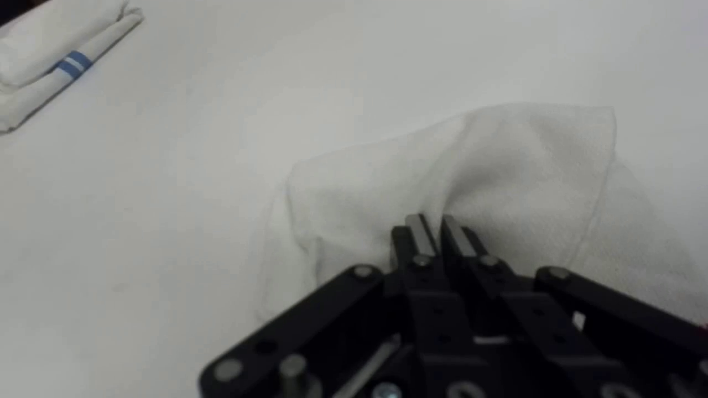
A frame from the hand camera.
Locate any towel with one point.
x=531, y=166
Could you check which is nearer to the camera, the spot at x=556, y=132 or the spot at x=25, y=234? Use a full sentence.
Comparing how far the spot at x=556, y=132 and the spot at x=25, y=234 are from the camera, the nearer is the spot at x=556, y=132.
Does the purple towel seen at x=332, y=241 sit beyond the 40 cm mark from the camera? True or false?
This photo doesn't show any purple towel.
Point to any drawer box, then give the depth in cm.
I'd need a view that shows the drawer box, and this one doesn't.
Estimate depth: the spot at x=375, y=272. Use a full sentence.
The distance between the camera and the spot at x=375, y=272 comes out to 12.0 cm.
